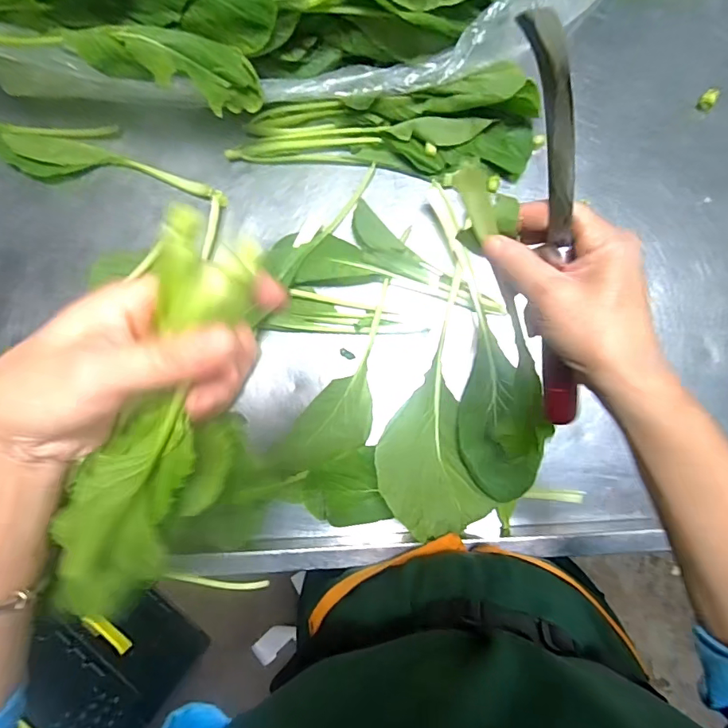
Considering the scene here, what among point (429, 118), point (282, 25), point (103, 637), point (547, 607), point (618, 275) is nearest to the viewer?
point (618, 275)

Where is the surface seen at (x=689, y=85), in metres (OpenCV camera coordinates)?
(0.358, -0.306, 0.508)

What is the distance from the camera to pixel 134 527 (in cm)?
23.7

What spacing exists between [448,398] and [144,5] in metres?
0.449

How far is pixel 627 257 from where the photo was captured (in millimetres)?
242

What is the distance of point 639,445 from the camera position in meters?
0.248

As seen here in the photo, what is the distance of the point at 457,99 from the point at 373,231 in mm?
160

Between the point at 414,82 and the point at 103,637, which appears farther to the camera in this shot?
the point at 103,637

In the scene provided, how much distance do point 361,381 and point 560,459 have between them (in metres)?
0.245

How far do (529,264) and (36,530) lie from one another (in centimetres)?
28.2

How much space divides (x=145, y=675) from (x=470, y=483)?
1.050 metres

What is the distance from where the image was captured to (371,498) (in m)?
0.467

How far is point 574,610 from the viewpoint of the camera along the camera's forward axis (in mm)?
364

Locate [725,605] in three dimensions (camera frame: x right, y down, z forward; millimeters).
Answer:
(191, 128, 236)

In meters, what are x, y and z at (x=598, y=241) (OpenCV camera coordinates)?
(0.125, -0.065, 0.245)

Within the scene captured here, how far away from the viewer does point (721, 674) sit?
0.233 meters

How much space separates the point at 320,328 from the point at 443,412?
0.512ft

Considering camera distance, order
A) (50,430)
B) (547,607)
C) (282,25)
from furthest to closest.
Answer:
(282,25), (547,607), (50,430)

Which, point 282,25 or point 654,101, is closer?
point 282,25

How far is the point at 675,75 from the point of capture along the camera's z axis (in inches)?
19.94

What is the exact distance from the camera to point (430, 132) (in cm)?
49.6

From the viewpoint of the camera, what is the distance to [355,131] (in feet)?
1.688

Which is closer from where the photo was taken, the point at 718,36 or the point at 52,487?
the point at 52,487
